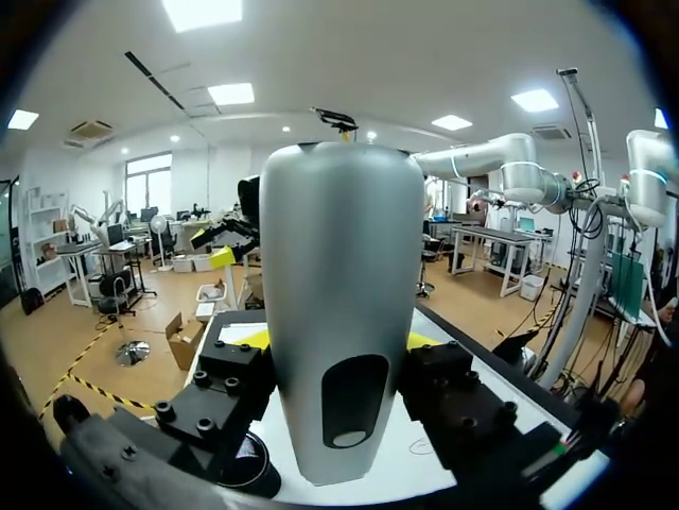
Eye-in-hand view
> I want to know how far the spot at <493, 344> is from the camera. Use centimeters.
144.1 centimeters
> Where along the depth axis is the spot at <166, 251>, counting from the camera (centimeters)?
337.5 centimeters
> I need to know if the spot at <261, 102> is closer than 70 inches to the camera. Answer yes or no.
no
